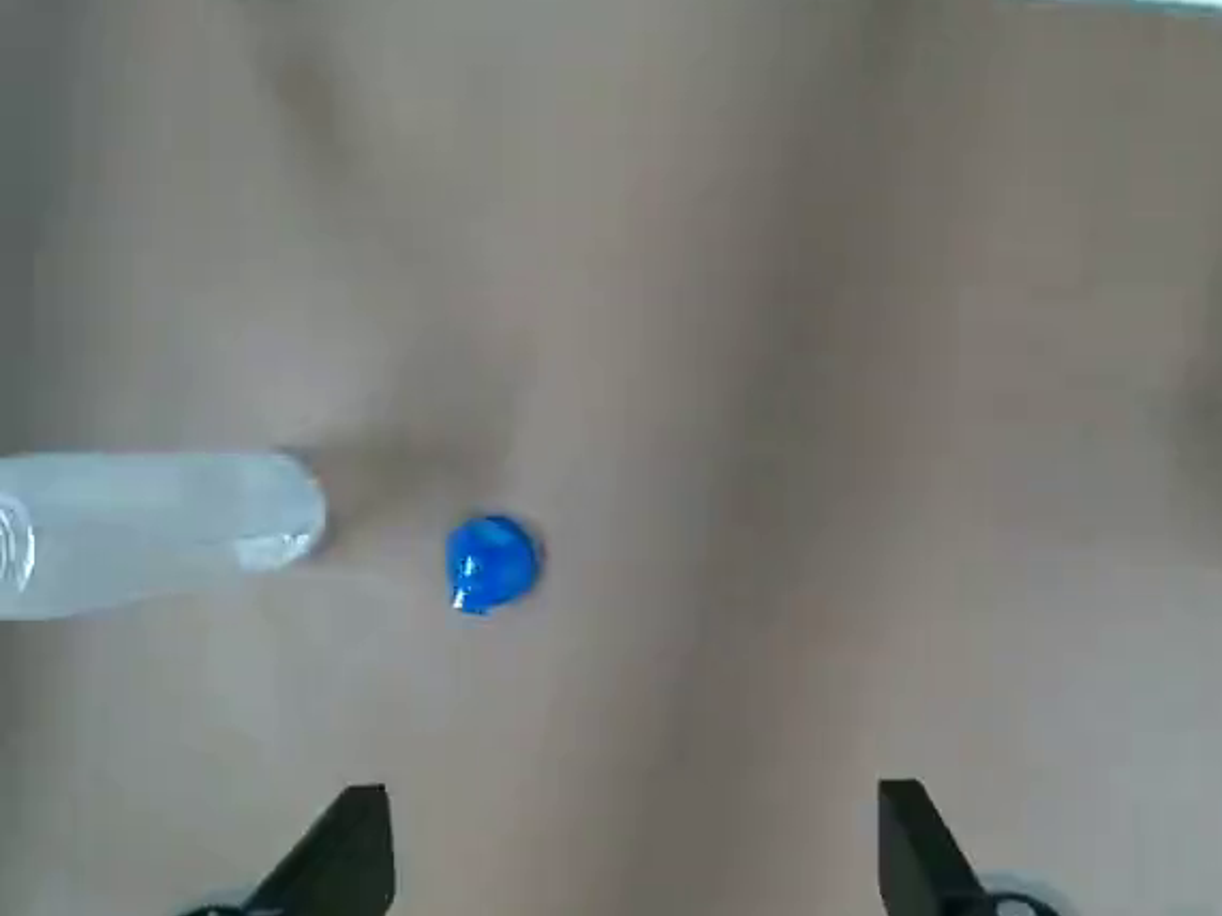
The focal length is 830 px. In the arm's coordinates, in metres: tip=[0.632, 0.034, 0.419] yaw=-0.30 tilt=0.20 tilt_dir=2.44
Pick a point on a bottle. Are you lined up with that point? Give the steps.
Bottle: at (101, 529)
Going straight down, the gripper lands at: (789, 553)
Gap right in the picture: about -0.352 m
Gap up in the picture: about 0.027 m
Picture right, in the arm's axes = (cos(yaw), sin(yaw)) = (cos(-0.30), sin(-0.30)) = (0.955, -0.296)
Picture up, in the arm's axes = (-sin(yaw), cos(yaw)) = (0.296, 0.955)
Move = gap right * picture right + gap up * picture up = -0.352 * (0.955, -0.296) + 0.027 * (0.296, 0.955) = (-0.328, 0.130) m
Target = tip + move = (0.632, 0.034) + (-0.328, 0.130) = (0.304, 0.164) m
Distance to move = sqrt((-0.328)^2 + 0.130^2) = 0.353 m
Lined up (within 0.02 m)? 0.353 >= 0.02, so no
